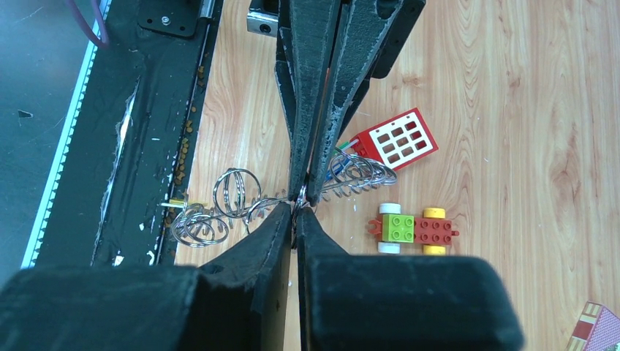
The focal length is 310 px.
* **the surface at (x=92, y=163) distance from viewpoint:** 0.36 m
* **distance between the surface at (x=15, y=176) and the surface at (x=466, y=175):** 0.56 m
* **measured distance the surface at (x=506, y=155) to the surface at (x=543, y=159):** 0.07 m
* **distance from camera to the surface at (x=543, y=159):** 0.48 m
